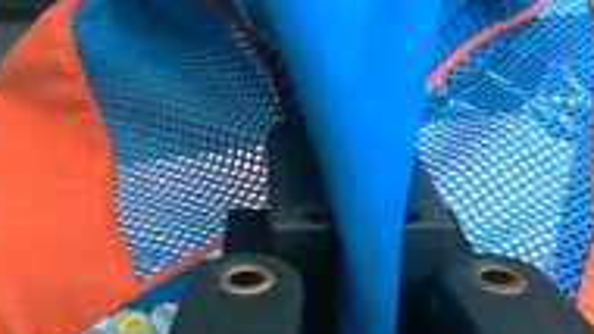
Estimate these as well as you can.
| measured distance pixel (345, 60) to pixel (486, 198) (mm) | 38 |
| measured distance pixel (539, 35) to pixel (533, 307) (mm) | 86 |
| measured distance pixel (545, 207) to pixel (461, 57) (mm) | 38 |
| pixel (523, 266) depth (from camera) (mm) | 78 |
| farther target (pixel (533, 307), pixel (545, 207)) | pixel (545, 207) |
